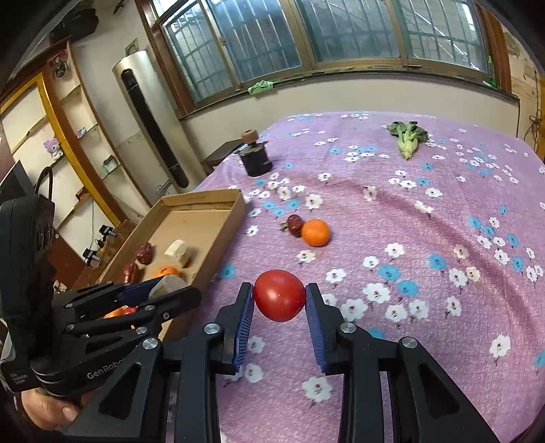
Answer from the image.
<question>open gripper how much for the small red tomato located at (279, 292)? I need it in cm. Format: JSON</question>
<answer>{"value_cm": 3.0}</answer>
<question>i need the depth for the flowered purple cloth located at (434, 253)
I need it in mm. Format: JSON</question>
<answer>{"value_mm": 184}</answer>
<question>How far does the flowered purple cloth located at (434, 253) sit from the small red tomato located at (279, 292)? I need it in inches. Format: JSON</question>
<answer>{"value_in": 7.4}</answer>
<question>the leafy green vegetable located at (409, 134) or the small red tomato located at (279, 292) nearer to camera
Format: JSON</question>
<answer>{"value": "small red tomato"}</answer>
